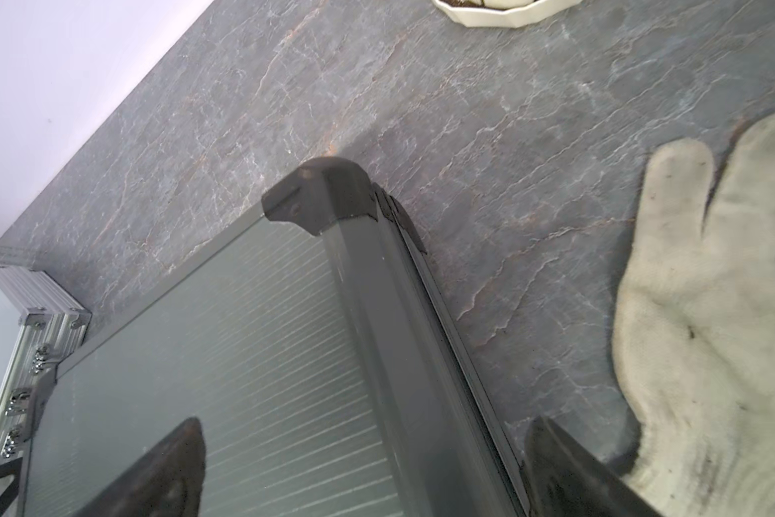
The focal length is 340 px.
forward fingertip travel left to the white work glove at (720, 321) ... 6.2cm
lateral gap from the gripper to the white work glove at (720, 321) ... right 16.4cm
